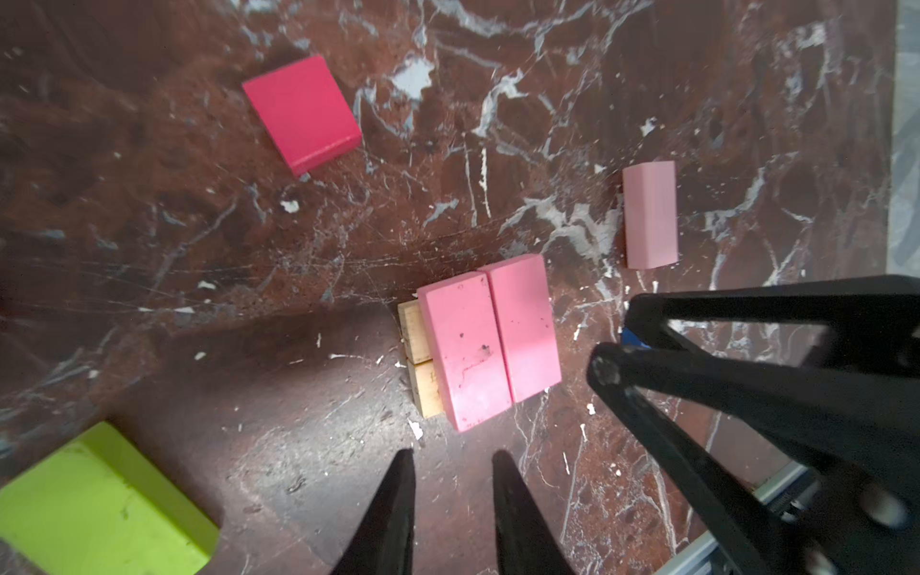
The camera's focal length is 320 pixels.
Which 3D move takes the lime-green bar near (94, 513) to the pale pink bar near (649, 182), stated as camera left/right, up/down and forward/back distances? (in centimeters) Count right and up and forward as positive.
(23.5, 12.8, 8.9)
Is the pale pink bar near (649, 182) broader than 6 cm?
no
